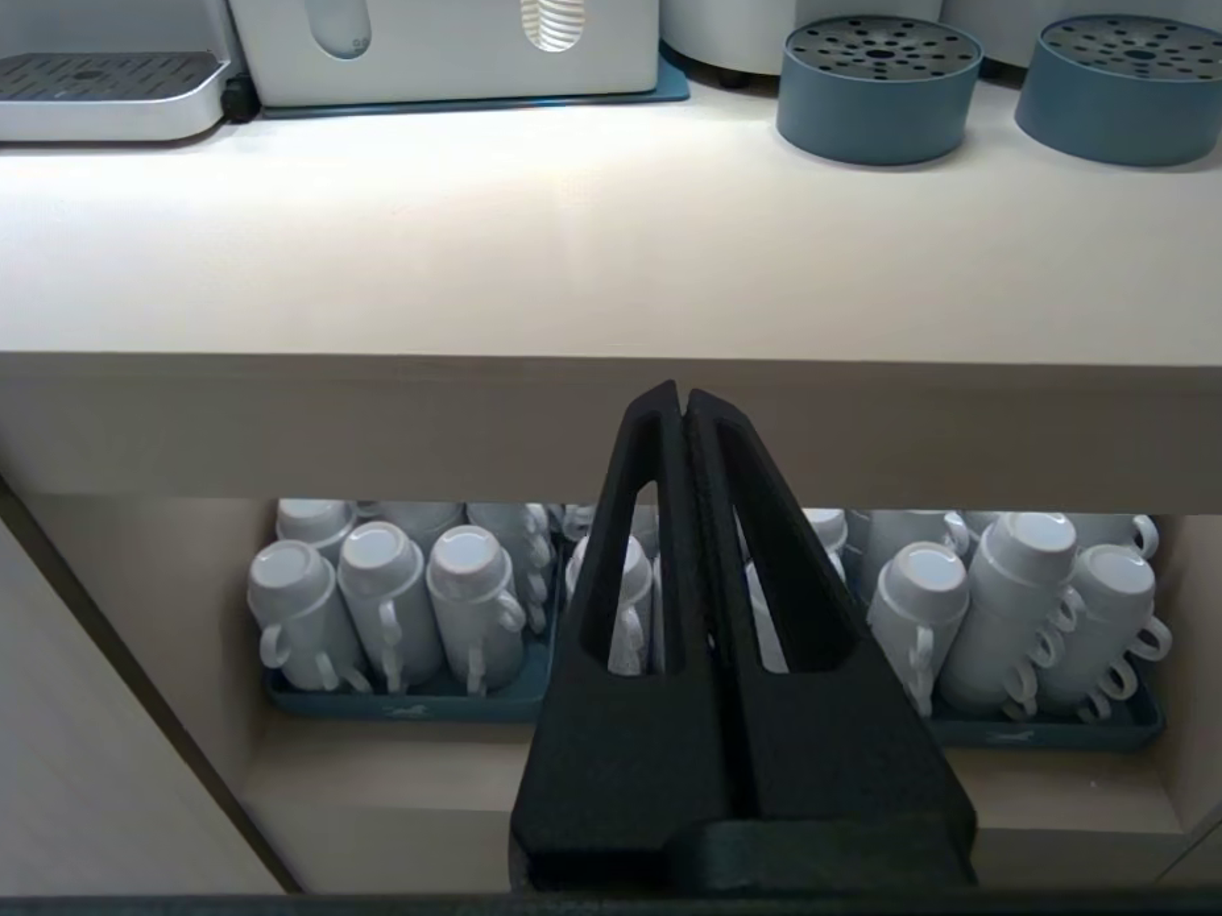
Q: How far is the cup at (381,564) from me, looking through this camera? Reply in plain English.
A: Approximately 725 mm.
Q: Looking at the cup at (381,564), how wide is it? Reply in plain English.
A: Probably around 66 mm.
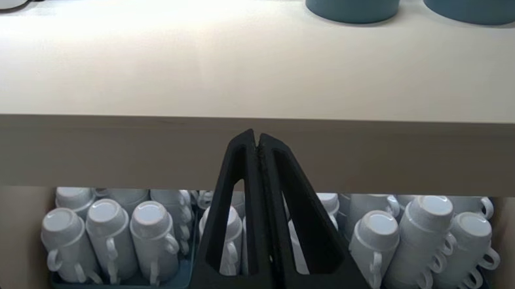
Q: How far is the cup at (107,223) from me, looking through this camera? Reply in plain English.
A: Approximately 725 mm.
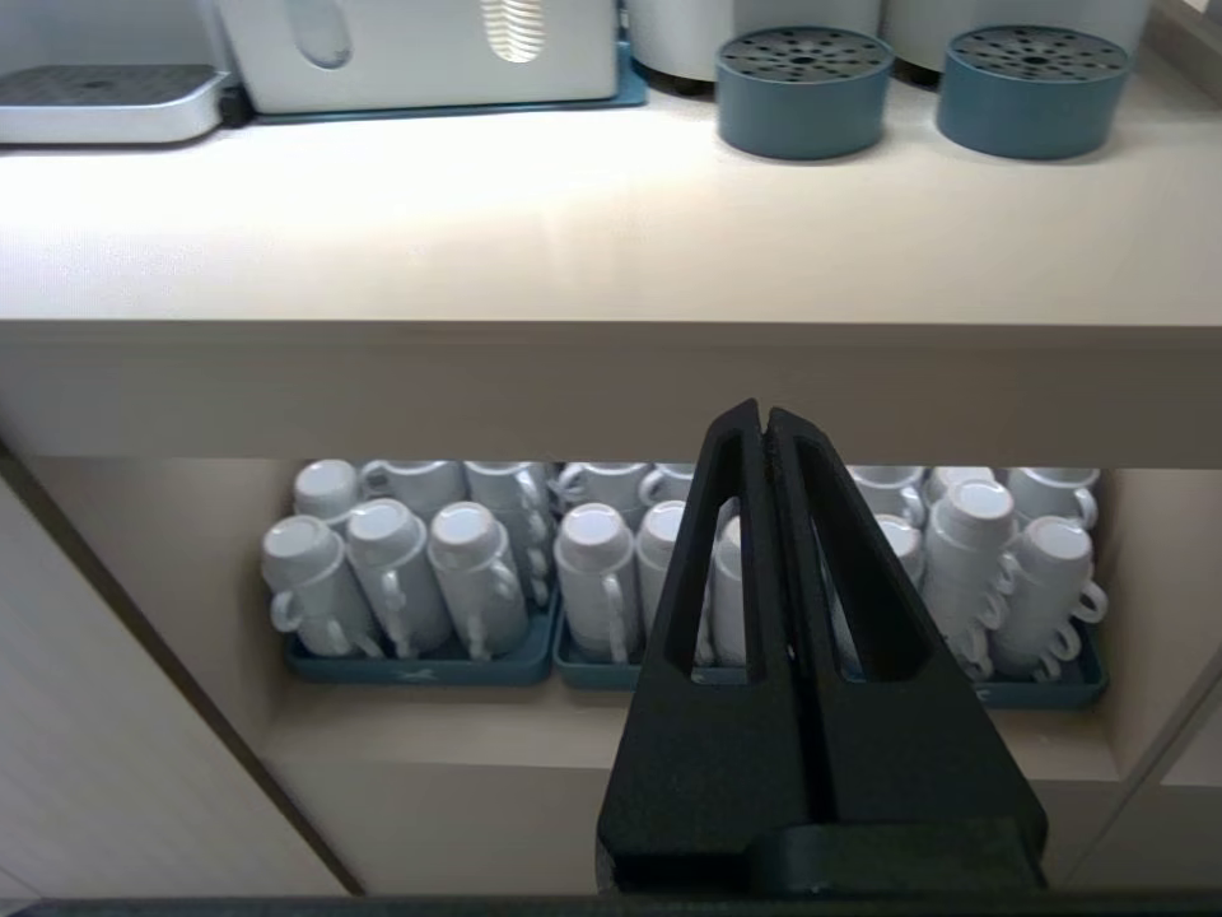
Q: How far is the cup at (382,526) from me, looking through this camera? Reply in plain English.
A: Approximately 767 mm.
